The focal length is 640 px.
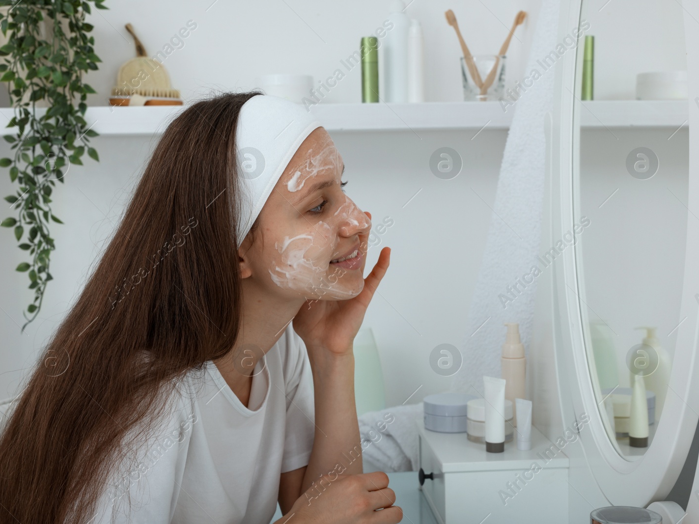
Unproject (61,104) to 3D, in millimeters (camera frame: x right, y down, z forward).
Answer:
(-559, -306, 1235)

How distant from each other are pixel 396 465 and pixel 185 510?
1.84 feet

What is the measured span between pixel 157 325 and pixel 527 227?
0.65m

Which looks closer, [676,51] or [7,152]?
[676,51]

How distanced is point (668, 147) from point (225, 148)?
0.44 metres

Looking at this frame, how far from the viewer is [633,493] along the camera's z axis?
636 millimetres

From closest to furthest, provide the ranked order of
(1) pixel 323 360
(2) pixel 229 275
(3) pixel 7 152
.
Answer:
(2) pixel 229 275 < (1) pixel 323 360 < (3) pixel 7 152

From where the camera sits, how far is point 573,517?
33.6 inches

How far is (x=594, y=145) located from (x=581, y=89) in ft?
0.30

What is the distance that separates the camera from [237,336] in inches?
28.6

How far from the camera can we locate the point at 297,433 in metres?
0.93

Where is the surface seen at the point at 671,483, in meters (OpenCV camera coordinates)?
(0.29, 0.20, 0.58)

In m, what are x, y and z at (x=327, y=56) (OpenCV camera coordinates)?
(-0.05, -0.46, 1.41)

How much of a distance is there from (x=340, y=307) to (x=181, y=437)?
1.05 ft

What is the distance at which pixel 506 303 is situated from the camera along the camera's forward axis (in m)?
1.12

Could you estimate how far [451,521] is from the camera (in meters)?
0.86

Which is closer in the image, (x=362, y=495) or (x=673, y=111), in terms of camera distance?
(x=673, y=111)

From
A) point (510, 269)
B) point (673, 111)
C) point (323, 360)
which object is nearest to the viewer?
point (673, 111)

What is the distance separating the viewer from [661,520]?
53 cm

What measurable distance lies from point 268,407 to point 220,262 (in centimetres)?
27

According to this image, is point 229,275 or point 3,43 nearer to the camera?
point 229,275

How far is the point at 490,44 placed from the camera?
1417 mm

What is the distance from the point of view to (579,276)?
82 centimetres
